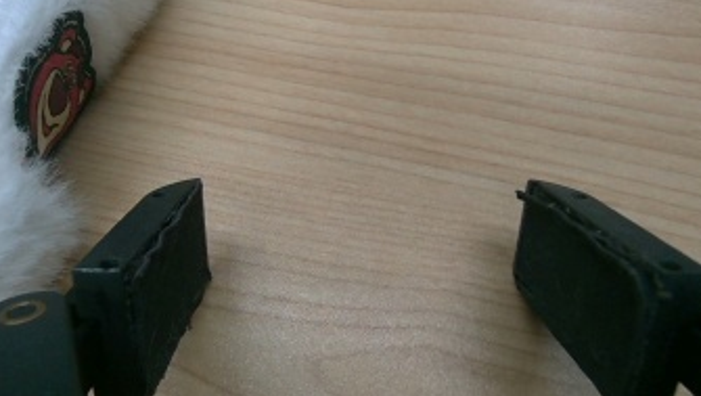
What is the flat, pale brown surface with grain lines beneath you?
A wood-grain tabletop
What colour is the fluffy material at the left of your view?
White
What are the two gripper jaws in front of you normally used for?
Gripping and holding objects
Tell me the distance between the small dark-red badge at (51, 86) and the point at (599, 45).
6.2 inches
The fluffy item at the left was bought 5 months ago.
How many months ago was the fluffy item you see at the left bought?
5 months ago
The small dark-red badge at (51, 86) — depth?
4.2 inches
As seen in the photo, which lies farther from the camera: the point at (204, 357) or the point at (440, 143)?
The point at (440, 143)
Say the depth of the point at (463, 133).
5.0 inches
